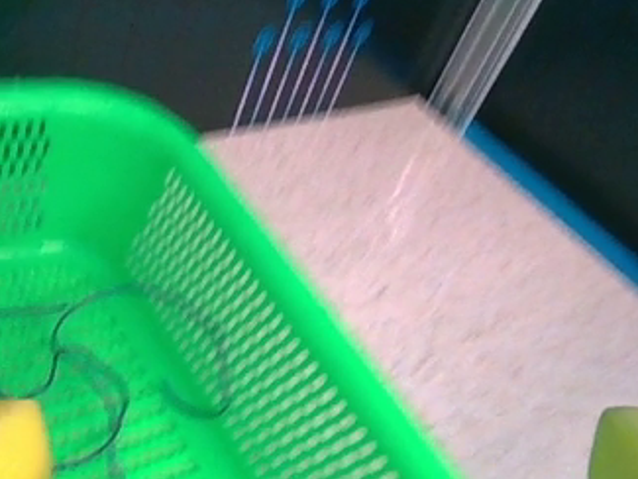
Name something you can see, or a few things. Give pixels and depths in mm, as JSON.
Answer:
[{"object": "green basket", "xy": [269, 342], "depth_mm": 371}]

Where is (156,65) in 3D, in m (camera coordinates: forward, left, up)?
(0.516, 0.112, 0.120)

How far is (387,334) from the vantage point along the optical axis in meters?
0.511

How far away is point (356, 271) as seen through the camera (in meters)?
0.546

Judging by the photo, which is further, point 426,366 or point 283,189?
point 283,189

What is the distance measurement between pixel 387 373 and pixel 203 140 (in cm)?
23.6

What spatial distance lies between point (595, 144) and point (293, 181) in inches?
12.10

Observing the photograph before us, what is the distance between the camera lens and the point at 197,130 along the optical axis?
592 mm

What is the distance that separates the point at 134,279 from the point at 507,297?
0.291m

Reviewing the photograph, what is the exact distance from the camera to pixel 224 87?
0.577 m

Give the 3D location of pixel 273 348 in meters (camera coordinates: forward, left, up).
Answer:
(0.371, 0.022, -0.051)

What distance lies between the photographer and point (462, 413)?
19.08 inches

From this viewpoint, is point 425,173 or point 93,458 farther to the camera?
point 425,173

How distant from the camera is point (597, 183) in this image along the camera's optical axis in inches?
28.52

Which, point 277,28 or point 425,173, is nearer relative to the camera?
point 277,28

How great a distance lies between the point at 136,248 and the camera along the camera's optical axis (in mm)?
439

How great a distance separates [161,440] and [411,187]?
0.338 m

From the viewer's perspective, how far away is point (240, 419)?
38.6 cm
